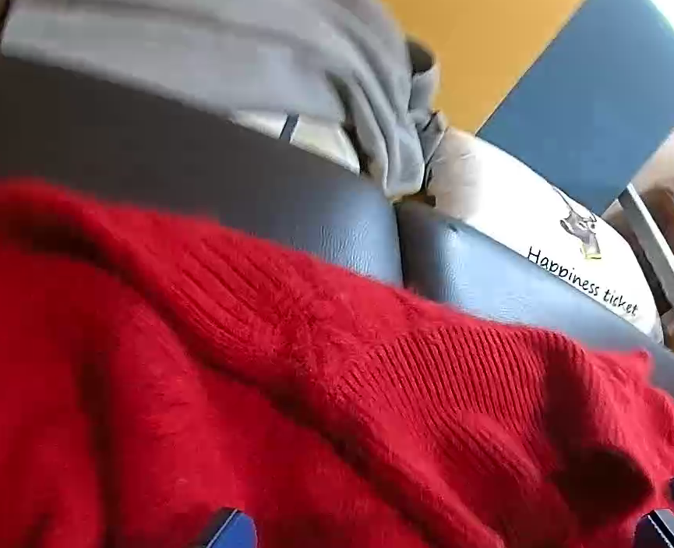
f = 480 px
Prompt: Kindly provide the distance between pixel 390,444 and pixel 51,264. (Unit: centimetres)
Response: I get 12.8 cm.

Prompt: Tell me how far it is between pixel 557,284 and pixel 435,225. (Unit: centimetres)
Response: It's about 13.1 cm.

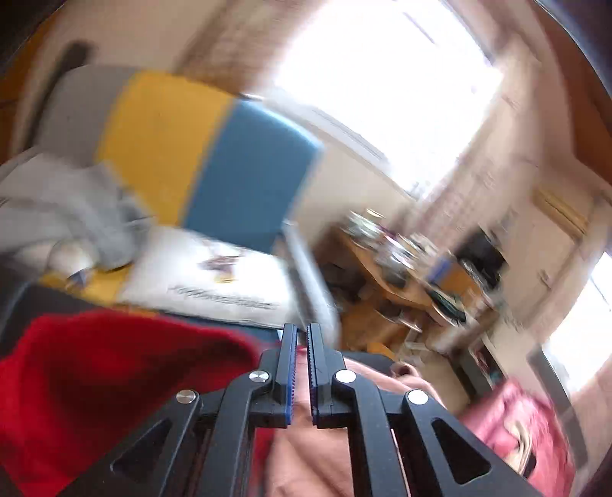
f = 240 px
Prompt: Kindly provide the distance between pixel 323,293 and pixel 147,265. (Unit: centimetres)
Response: I get 43.8 cm.

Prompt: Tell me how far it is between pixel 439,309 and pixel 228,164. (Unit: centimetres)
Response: It's about 113.7 cm.

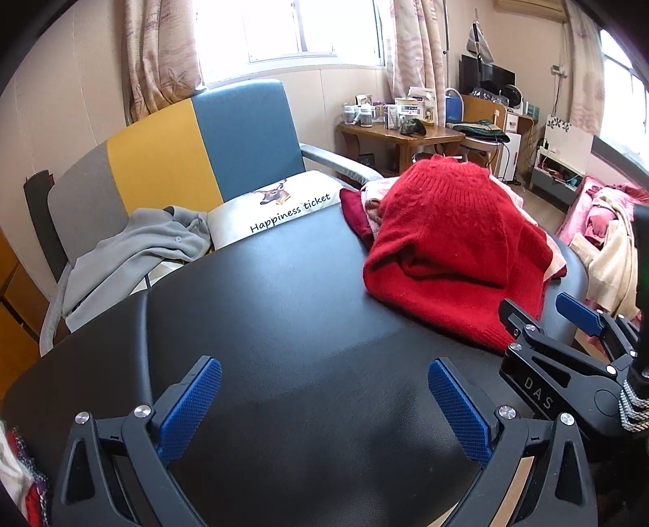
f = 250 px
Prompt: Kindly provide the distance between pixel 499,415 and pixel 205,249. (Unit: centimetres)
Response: I get 83.2 cm.

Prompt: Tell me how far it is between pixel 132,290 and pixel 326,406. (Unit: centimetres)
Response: It's about 67.3 cm.

